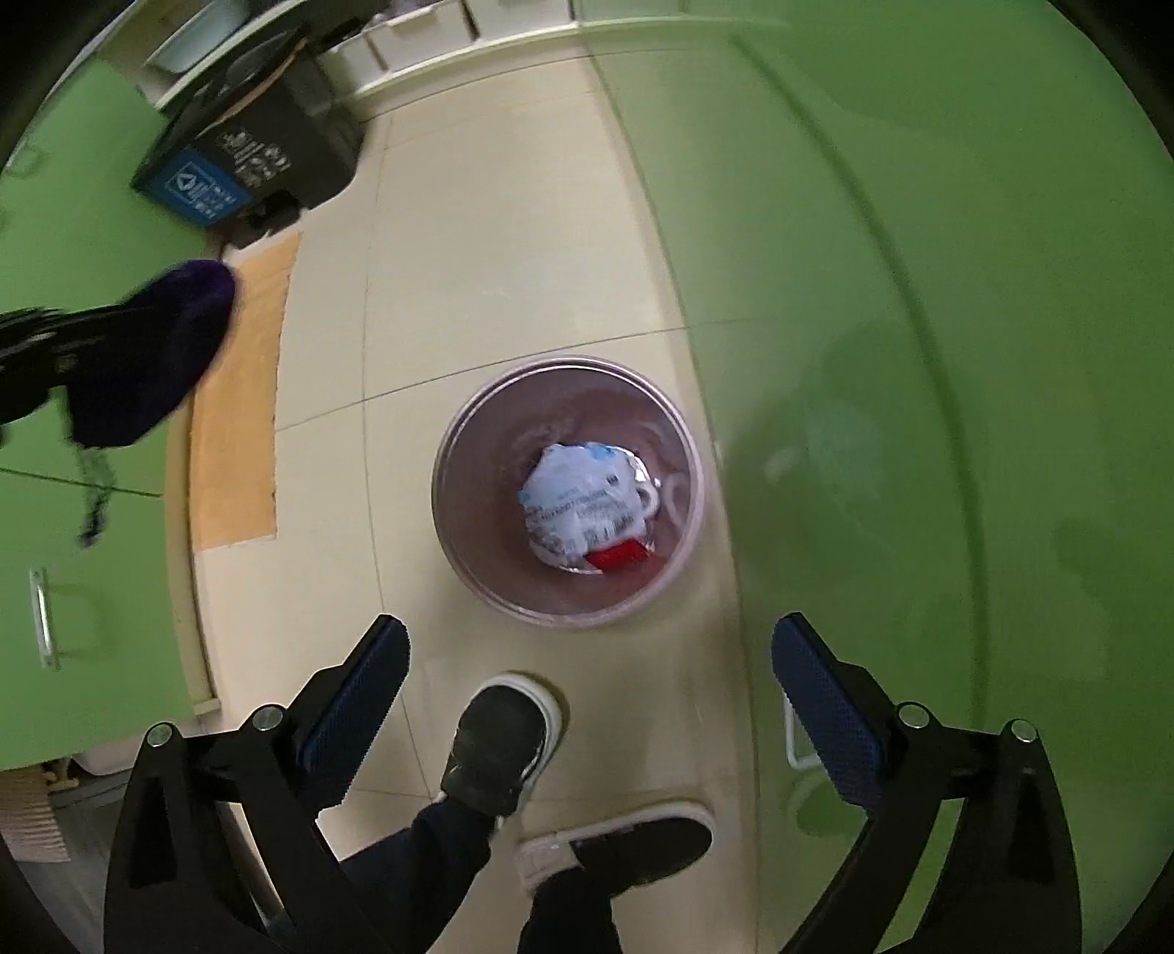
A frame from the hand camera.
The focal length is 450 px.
[request] In the camera's frame, with x forward, y right, z up, what is the (x, y, z) position of the crumpled white tissue wrapper in centimeters?
[reply] (45.7, -0.7, -0.9)
